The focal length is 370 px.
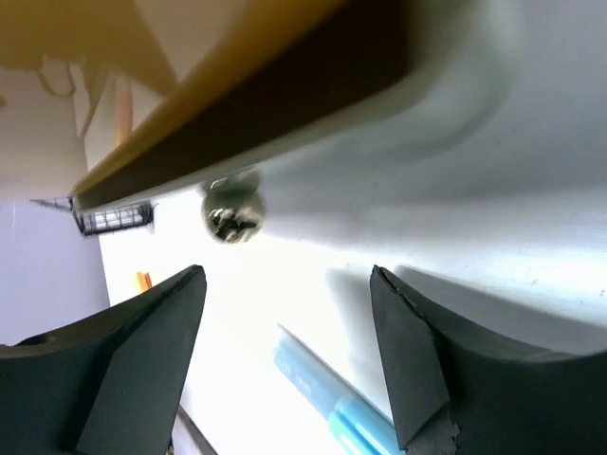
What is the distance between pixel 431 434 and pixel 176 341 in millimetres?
77

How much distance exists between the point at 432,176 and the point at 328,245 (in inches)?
2.63

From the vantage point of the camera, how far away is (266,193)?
222 mm

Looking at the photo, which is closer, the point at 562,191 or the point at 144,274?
the point at 562,191

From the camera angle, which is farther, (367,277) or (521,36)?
(367,277)

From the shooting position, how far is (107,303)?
847mm

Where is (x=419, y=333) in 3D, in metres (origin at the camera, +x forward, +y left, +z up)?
(0.091, -0.028, -0.025)

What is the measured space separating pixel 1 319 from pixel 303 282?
0.81 metres

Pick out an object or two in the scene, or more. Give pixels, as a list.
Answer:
- drawer knob (230, 214)

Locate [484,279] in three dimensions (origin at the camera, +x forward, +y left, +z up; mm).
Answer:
(123, -60, -15)

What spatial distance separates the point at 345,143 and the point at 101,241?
0.74 metres

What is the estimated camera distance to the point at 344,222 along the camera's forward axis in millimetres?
172

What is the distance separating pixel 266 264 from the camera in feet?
0.77

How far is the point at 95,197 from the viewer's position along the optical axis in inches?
5.92

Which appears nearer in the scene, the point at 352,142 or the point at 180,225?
the point at 352,142

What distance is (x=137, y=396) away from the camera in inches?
3.52

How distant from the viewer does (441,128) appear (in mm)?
126

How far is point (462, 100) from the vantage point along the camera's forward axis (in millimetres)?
119
